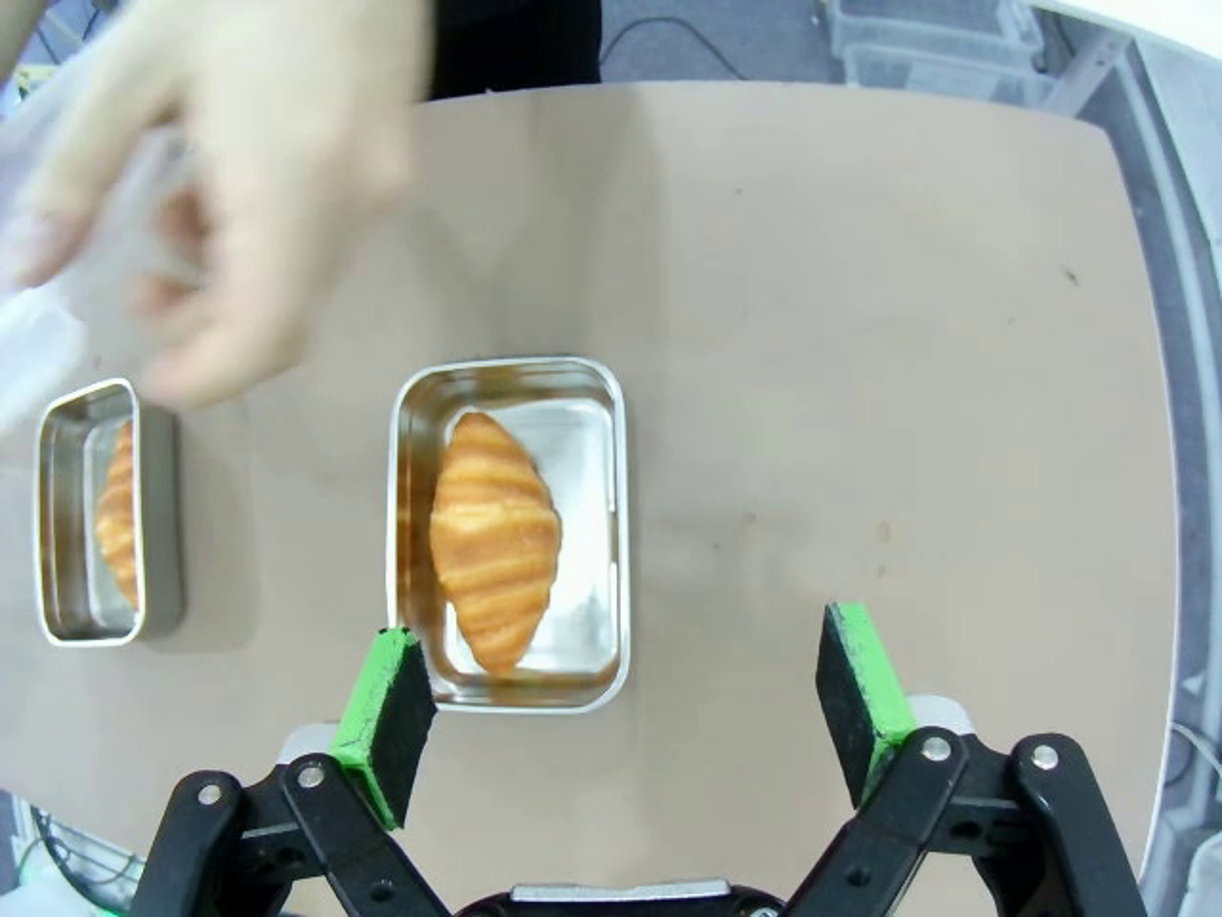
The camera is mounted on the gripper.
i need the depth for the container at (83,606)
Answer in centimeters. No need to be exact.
The container at (83,606) sits about 43cm away.

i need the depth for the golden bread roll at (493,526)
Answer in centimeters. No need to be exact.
The golden bread roll at (493,526) sits about 36cm away.

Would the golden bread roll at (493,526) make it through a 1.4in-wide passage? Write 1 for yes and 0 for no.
0

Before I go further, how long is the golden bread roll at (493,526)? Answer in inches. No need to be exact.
Roughly 5in at its longest.

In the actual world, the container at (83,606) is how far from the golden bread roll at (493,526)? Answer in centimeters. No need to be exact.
Around 37cm.

